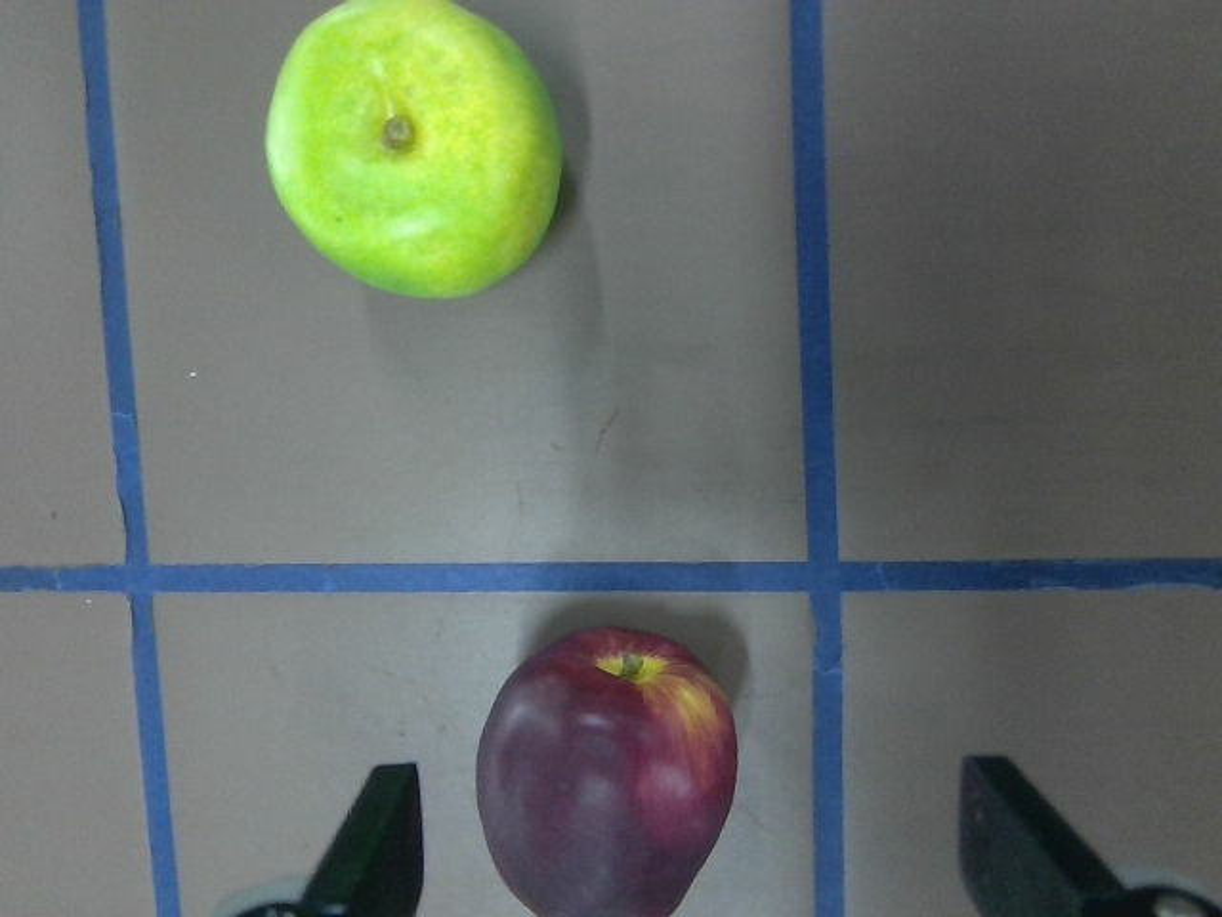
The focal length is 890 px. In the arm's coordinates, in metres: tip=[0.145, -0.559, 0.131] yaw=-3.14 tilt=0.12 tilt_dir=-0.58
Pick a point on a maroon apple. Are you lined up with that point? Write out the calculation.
Maroon apple: pixel (608, 746)
Going straight down, the gripper lands at: (697, 612)
Gap right in the picture ~ -0.023 m
Gap up in the picture ~ -0.022 m
Picture right, in the arm's axes = (cos(yaw), sin(yaw)) = (cos(-3.14), sin(-3.14)) = (-1.000, -0.002)
Picture up, in the arm's axes = (-sin(yaw), cos(yaw)) = (0.002, -1.000)
Move = gap right * picture right + gap up * picture up = -0.023 * (-1.000, -0.002) + (-0.022) * (0.002, -1.000) = (0.023, 0.022) m
New position = tip + move = (0.145, -0.559) + (0.023, 0.022) = (0.168, -0.537) m
Distance to move = sqrt(0.023**2 + 0.022**2) = 0.032 m
Lined up (within 0.02 m)? 0.032 >= 0.02, so no
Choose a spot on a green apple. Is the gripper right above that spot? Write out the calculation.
Green apple: pixel (413, 132)
Going straight down, the gripper lands at: (697, 612)
Gap right in the picture ~ -0.069 m
Gap up in the picture ~ 0.140 m
Picture right, in the arm's axes = (cos(yaw), sin(yaw)) = (cos(-3.14), sin(-3.14)) = (-1.000, -0.002)
Picture up, in the arm's axes = (-sin(yaw), cos(yaw)) = (0.002, -1.000)
Move = gap right * picture right + gap up * picture up = -0.069 * (-1.000, -0.002) + 0.140 * (0.002, -1.000) = (0.069, -0.140) m
New position = tip + move = (0.145, -0.559) + (0.069, -0.140) = (0.214, -0.699) m
Distance to move = sqrt(0.069**2 + (-0.140)**2) = 0.156 m
Lined up (within 0.02 m)? 0.156 >= 0.02, so no
